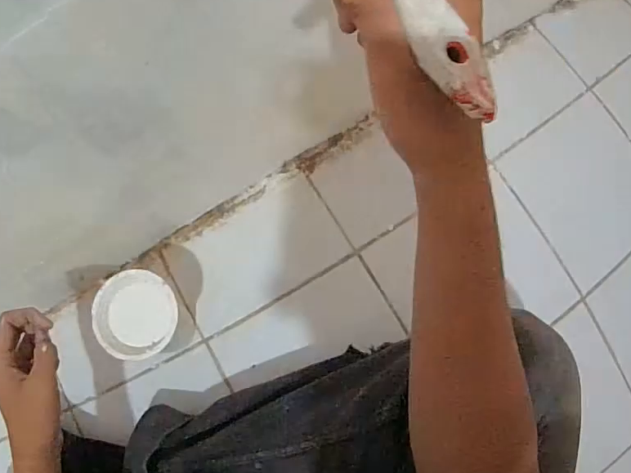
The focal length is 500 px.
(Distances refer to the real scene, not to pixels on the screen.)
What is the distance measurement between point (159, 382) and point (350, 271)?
0.260 m

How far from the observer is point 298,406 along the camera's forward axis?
0.450 meters

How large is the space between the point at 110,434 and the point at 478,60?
564 mm

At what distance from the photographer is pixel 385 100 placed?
0.218 metres

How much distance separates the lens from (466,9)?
0.202m

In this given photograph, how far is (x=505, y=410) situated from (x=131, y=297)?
0.358 m

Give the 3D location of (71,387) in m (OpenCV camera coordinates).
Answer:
(-0.302, 0.202, 0.569)

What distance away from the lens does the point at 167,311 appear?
47.1cm

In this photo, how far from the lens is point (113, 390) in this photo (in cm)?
56.1

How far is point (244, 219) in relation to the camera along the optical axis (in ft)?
1.981

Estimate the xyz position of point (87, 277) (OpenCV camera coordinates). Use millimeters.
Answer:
(-275, 54, 567)

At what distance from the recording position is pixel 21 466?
0.346m

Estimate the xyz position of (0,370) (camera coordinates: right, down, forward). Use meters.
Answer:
(-0.261, 0.123, 0.356)

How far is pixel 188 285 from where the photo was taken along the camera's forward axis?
0.588 metres

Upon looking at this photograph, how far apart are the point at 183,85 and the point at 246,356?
1.031 ft

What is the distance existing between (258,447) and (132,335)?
16.9 centimetres

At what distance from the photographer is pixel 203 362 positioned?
0.564 metres
